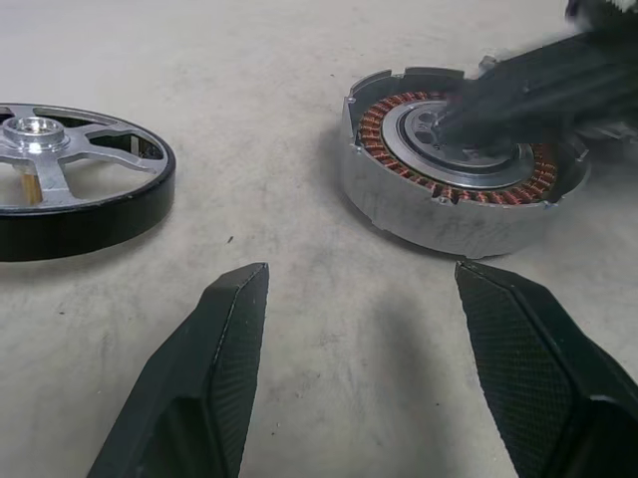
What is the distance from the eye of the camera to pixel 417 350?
0.115 metres

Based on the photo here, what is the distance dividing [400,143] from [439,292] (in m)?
0.057

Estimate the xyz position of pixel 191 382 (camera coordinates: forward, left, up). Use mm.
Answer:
(60, 19, -21)

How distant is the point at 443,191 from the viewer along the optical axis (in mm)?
134

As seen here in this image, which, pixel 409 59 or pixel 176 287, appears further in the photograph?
pixel 409 59

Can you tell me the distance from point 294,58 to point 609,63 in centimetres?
17.2

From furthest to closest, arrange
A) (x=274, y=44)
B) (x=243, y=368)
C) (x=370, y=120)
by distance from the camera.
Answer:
1. (x=274, y=44)
2. (x=370, y=120)
3. (x=243, y=368)

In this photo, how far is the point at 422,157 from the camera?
5.63 inches

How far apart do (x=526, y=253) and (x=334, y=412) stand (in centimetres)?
9.6

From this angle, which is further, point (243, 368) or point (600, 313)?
point (600, 313)

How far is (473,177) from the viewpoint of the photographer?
139 mm

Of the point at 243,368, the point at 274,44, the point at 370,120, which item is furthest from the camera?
the point at 274,44

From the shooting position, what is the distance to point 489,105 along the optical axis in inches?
5.43

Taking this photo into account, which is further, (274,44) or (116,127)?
(274,44)

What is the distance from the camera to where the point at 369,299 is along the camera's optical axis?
12.6 cm

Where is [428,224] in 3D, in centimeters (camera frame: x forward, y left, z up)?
(13.2, -3.6, 0.6)

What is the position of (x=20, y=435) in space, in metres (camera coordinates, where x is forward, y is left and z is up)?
(0.093, 0.071, -0.046)

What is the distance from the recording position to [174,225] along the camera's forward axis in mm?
141

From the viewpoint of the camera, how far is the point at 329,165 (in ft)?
0.570

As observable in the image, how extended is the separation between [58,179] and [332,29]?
0.229 metres

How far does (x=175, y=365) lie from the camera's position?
2.47 inches

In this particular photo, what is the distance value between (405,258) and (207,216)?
0.073 meters
